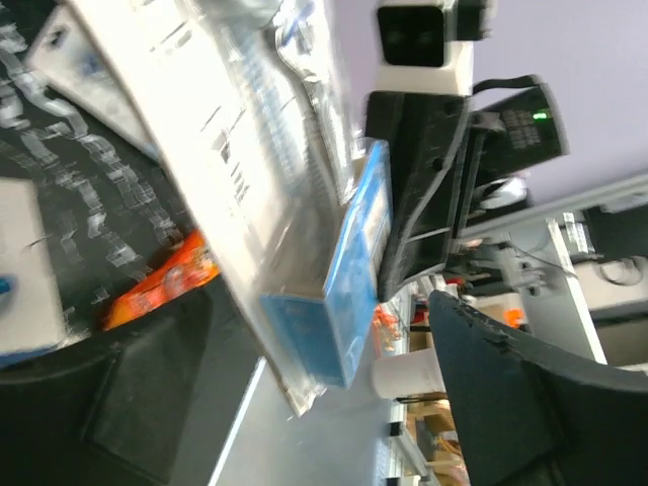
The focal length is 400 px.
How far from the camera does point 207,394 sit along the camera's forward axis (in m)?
0.39

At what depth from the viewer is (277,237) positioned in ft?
0.40

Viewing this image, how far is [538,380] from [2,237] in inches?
11.73

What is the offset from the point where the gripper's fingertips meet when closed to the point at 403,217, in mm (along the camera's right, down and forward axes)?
(41, -34, 50)

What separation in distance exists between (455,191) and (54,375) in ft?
0.70

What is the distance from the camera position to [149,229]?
39.6cm

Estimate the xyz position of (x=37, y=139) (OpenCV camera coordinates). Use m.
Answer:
(-0.236, -0.088, 0.321)

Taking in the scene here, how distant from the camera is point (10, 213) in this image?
253 mm

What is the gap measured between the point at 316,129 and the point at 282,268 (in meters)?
0.04

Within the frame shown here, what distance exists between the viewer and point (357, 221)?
0.14m

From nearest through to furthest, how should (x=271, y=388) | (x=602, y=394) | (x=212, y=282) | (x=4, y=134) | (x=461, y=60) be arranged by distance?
(x=602, y=394)
(x=461, y=60)
(x=4, y=134)
(x=212, y=282)
(x=271, y=388)

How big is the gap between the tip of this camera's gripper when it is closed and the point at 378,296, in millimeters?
46

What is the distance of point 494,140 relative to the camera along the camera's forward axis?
28.3 cm

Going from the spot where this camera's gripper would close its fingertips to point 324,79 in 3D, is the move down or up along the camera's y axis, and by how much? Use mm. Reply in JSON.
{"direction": "up", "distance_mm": 68}

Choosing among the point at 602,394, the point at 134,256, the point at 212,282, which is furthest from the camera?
the point at 212,282

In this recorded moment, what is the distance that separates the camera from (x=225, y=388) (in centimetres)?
41.7

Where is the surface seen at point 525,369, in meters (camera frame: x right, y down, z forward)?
(0.040, 0.025, 0.078)

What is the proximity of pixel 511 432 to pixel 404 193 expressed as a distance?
0.455ft

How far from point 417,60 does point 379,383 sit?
646mm

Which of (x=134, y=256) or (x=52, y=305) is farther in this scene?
(x=134, y=256)

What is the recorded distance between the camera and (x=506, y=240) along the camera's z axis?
98.9cm

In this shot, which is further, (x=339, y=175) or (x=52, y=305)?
(x=52, y=305)

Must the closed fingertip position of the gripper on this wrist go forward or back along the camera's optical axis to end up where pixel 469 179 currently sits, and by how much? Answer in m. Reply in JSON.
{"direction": "forward", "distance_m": 0.096}

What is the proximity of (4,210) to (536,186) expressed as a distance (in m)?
0.88

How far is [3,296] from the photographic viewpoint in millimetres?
235

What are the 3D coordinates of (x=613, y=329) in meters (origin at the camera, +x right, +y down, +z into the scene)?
(1.862, 0.537, 2.528)

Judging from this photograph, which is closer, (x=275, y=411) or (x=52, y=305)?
(x=52, y=305)
